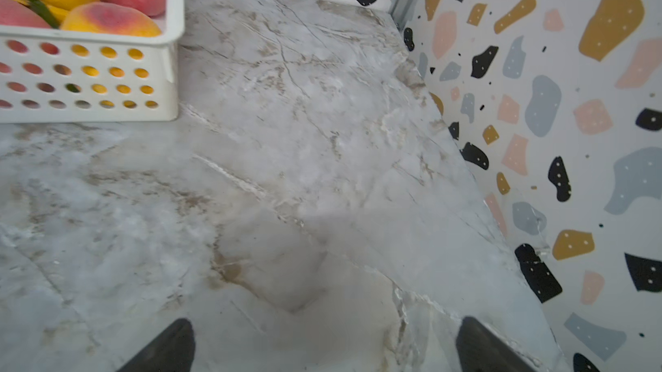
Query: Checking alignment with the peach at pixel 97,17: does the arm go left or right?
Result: left
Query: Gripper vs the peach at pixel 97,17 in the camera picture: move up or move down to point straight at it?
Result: up
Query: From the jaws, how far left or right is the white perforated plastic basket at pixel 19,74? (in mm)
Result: left by 195
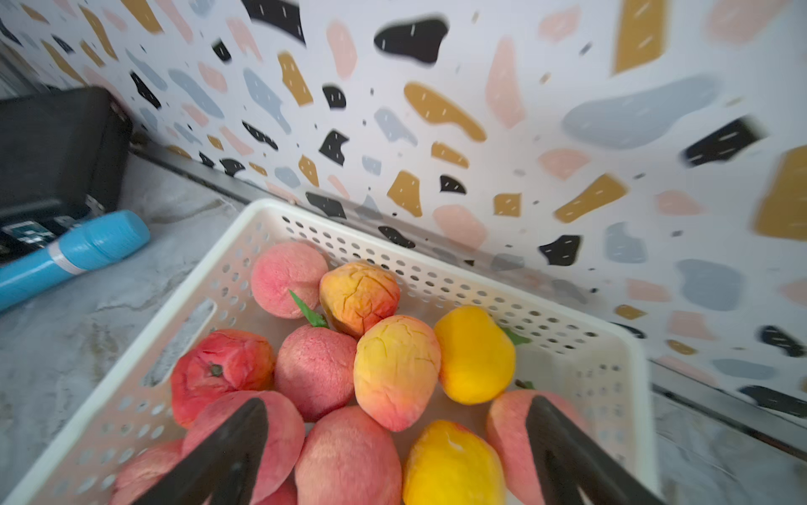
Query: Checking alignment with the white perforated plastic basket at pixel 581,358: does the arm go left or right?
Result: right
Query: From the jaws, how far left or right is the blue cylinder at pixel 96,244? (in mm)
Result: left by 302
